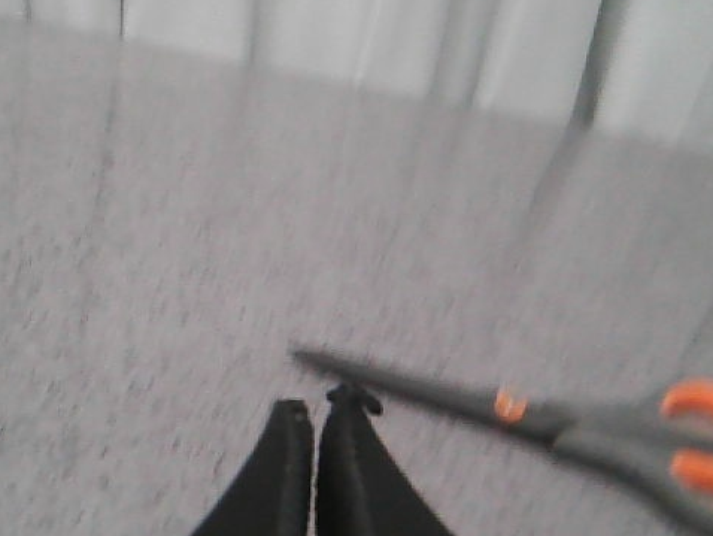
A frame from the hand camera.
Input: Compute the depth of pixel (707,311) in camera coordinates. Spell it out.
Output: three hundred ninety-five millimetres
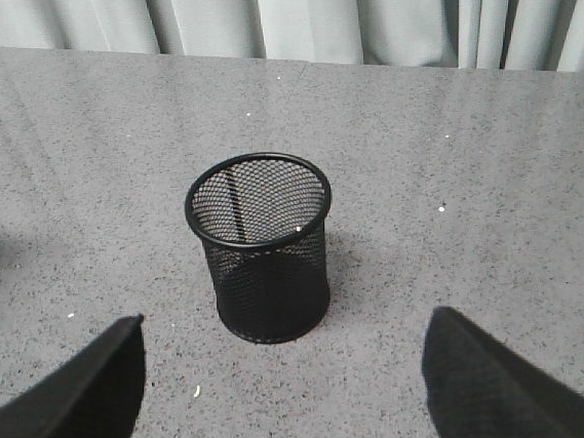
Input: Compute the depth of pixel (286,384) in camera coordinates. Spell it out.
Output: three hundred fifteen millimetres
